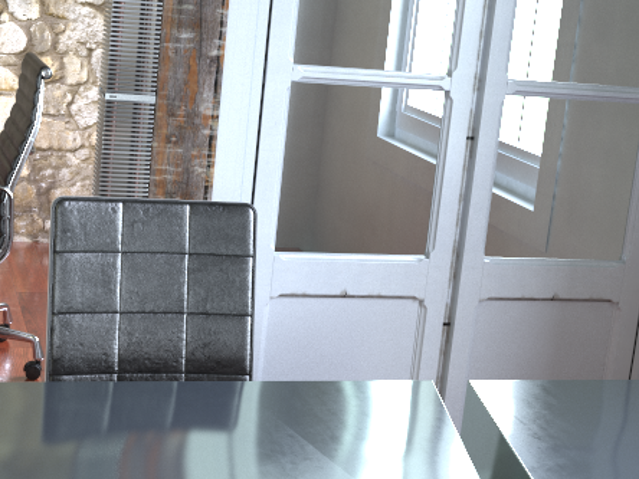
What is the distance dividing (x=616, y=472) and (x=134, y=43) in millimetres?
1381

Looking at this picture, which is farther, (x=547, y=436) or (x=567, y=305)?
(x=567, y=305)

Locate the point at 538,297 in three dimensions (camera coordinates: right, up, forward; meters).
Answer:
(0.56, -0.15, 3.29)

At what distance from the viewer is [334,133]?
303 cm

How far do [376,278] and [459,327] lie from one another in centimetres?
27

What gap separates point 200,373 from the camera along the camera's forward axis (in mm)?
2634

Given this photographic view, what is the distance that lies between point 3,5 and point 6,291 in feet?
4.42

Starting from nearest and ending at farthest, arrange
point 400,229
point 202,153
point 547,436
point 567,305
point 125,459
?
point 125,459 → point 547,436 → point 202,153 → point 400,229 → point 567,305

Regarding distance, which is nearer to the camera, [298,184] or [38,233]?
[298,184]

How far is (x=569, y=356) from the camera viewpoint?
338 centimetres

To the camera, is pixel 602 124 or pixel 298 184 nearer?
pixel 298 184

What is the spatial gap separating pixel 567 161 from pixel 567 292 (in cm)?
34

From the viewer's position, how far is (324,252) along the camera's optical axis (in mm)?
3094

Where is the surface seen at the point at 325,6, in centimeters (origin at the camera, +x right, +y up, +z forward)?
(1, 54, 294)

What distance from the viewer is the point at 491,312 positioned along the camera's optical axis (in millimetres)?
3280

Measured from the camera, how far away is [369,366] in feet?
10.5

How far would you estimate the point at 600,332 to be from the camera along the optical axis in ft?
11.1

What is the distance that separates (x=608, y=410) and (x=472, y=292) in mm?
845

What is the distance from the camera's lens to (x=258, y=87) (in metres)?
2.93

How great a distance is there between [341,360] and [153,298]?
72 cm

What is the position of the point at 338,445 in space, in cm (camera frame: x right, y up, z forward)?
(3, -34, 211)

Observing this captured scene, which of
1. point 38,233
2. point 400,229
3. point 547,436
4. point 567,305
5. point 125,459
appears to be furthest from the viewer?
point 38,233

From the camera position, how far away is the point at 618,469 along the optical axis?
7.02ft
